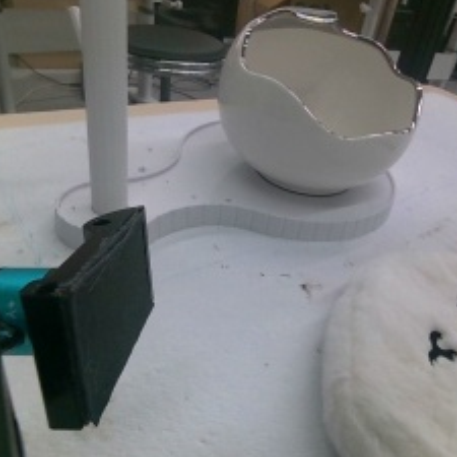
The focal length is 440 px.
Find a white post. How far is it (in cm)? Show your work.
Pixel: (102, 84)
Endpoints: (86, 99), (126, 99)
Size in the image = 126 - 86 = 40 px
True size: about 1.9 cm
Distance = focal length * true size / size in the image = 440 * 1.9 / 40 = 20.9 cm
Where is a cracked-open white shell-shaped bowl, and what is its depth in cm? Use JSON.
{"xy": [317, 98], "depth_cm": 34.3}
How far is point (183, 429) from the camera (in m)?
0.168
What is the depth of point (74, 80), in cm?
217.5
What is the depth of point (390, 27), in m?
2.304
